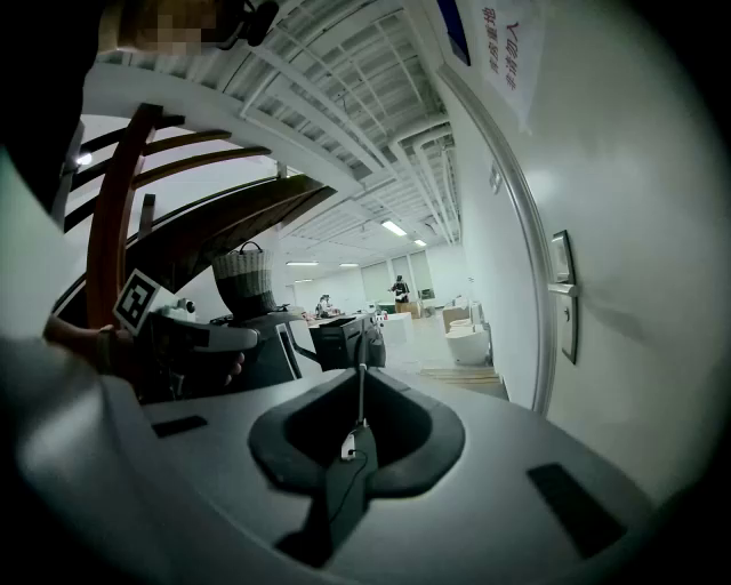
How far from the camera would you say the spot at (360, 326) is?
Looks like 5.4 feet.
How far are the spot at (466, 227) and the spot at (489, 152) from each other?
Close to 7.8 feet.
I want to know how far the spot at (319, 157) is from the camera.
It's 4.4 feet away.
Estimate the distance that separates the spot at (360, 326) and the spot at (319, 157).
Estimated: 5.4 feet.
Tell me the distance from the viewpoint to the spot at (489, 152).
I'd say 1.7 feet.
